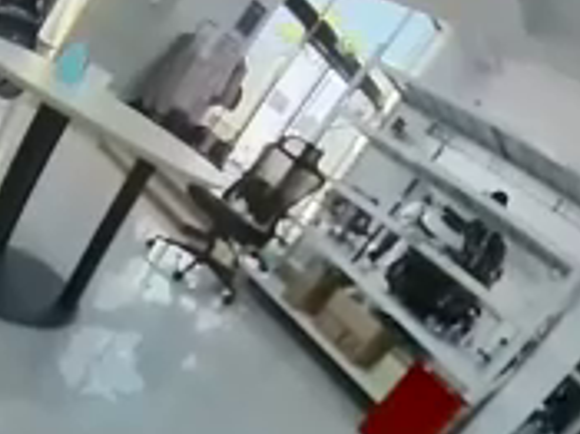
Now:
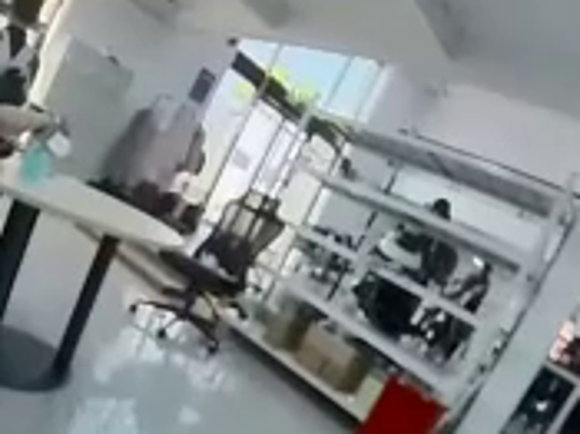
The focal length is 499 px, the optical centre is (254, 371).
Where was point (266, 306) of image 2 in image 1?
[290, 262]
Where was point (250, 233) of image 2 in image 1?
[284, 182]
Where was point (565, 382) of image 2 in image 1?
out of view
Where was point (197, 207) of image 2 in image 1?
[226, 144]
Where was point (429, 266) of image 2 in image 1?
[474, 251]
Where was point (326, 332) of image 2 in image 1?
[352, 301]
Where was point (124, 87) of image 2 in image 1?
[169, 7]
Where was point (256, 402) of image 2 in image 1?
[267, 365]
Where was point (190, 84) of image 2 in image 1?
[238, 14]
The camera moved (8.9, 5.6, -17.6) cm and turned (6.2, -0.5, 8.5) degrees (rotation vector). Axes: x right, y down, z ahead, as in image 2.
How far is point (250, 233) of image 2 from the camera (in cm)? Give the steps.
In image 1: (284, 182)
Lens distortion: too large to triangulate
Depth by eye ≈ 292.4 cm
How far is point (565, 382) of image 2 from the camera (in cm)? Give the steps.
In image 1: out of view, so can't triangulate
Depth by eye ≈ 273.8 cm
